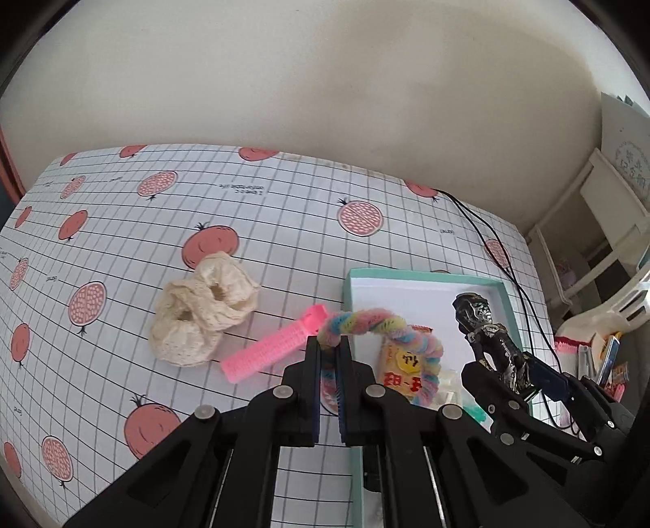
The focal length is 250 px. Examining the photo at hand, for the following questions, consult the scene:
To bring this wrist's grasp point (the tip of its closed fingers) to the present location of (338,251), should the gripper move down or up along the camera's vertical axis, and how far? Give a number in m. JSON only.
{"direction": "up", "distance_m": 0.070}

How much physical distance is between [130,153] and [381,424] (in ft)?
1.928

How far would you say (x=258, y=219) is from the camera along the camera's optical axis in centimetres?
30.7

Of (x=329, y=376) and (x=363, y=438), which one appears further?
(x=329, y=376)

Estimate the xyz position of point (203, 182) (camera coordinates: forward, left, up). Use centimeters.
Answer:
(32.8, 18.4, 14.9)

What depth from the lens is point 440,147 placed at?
1.281ft

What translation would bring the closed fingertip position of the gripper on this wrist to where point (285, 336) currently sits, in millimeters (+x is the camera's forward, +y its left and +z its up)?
(81, 33, -15)

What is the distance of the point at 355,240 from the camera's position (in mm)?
315

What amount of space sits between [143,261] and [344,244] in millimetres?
254

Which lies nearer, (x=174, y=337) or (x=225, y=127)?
(x=174, y=337)

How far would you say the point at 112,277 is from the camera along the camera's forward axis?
0.747ft

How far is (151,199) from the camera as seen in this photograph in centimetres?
29.7

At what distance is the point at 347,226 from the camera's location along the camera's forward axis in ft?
1.069

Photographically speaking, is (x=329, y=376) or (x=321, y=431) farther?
(x=321, y=431)

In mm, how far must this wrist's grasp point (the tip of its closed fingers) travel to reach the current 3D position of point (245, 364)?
99

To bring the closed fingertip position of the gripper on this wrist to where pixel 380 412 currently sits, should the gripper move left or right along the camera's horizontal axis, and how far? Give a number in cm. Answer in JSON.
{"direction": "right", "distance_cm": 1.8}

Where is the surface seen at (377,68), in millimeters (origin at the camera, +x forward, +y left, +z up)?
(288, -86, 342)

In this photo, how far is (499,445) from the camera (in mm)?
46

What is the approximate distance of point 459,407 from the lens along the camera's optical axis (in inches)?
2.60

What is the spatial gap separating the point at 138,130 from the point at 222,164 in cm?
32.0

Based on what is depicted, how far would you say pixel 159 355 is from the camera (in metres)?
0.176

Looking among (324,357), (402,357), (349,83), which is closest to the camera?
(324,357)

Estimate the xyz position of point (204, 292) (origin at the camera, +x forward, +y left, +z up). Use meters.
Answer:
(0.199, 0.103, -0.011)

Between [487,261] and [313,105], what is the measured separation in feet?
1.319

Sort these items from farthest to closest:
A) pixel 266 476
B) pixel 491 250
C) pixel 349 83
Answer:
pixel 491 250 → pixel 349 83 → pixel 266 476

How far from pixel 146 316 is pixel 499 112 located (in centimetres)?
61.8

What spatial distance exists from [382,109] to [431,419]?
45.2 cm
